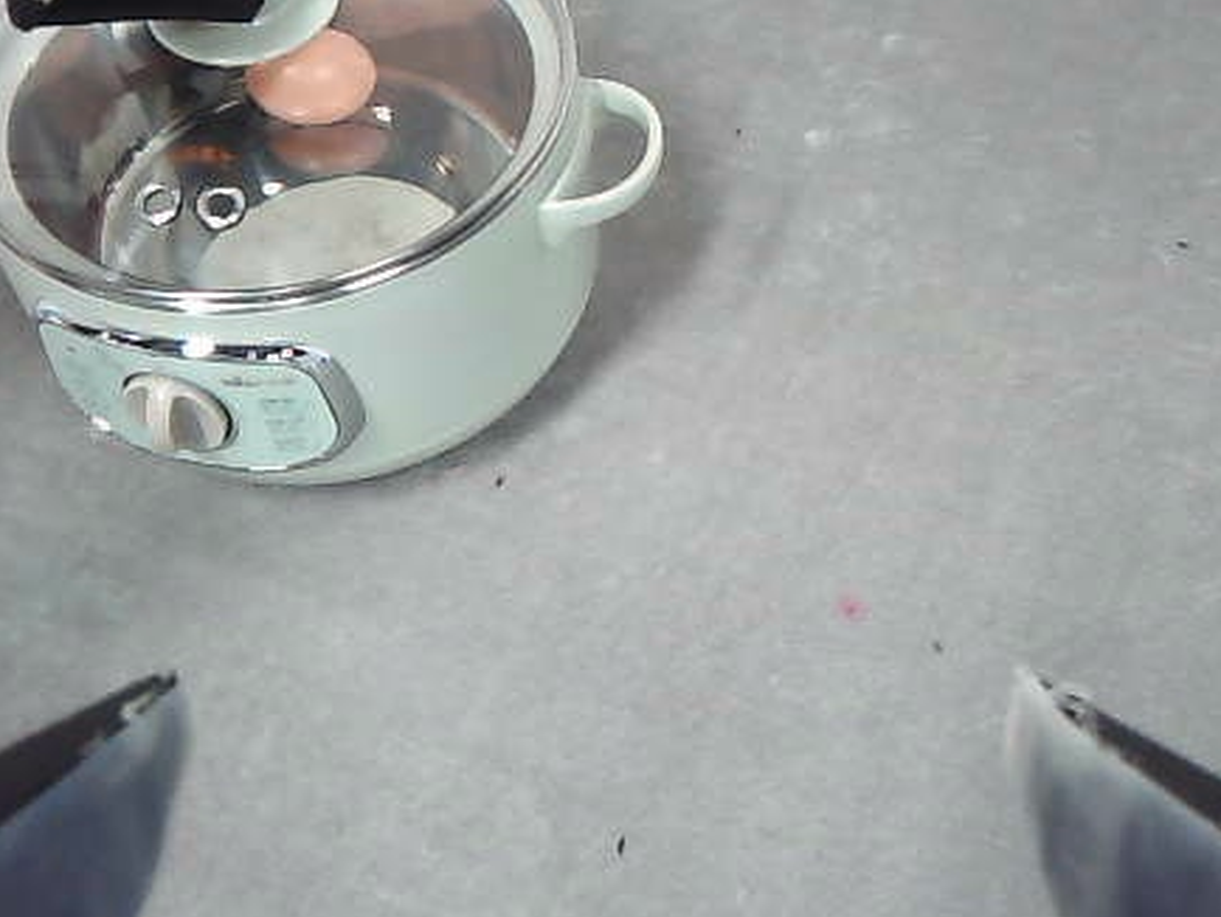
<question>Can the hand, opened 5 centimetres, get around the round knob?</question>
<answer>Yep.</answer>
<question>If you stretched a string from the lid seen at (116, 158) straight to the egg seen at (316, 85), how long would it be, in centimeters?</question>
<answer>9.1 centimetres.</answer>
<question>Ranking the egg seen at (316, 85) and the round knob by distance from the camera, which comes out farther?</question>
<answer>The egg.</answer>
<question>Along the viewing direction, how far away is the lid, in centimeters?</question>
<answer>54.7 centimetres.</answer>
